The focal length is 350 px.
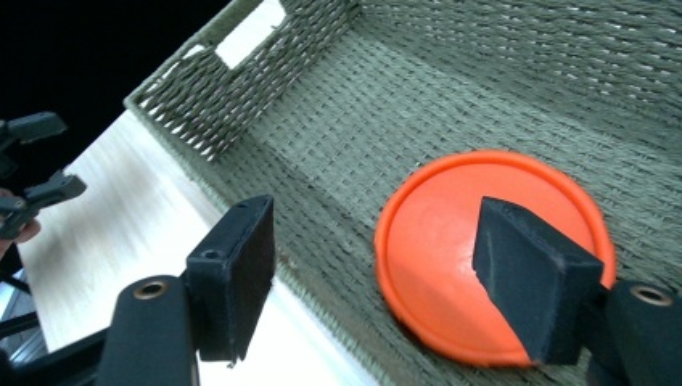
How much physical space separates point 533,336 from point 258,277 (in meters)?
0.063

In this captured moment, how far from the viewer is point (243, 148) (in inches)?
15.14

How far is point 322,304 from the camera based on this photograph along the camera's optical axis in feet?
0.541

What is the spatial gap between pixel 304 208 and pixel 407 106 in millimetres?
138

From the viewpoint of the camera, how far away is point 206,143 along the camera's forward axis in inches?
14.36

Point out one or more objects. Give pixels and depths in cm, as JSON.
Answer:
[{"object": "disc", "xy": [449, 242], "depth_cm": 25.2}]

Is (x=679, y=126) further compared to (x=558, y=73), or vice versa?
(x=558, y=73)

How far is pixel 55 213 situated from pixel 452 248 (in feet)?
1.683

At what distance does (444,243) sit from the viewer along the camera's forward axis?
0.830 ft

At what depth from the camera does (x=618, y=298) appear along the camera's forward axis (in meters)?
0.061

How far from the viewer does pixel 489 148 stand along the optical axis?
0.289 m

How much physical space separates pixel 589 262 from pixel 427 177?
0.212 meters

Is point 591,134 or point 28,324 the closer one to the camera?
point 591,134

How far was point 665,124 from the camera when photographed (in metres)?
0.250

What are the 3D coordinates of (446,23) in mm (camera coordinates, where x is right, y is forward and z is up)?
(99, 327, 160)

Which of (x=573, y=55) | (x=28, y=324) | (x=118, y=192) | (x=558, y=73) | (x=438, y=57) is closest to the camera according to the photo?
(x=573, y=55)

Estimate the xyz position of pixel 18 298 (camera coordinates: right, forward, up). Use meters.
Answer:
(-1.297, 1.401, -0.425)

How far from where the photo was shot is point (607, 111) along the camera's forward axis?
0.268 m
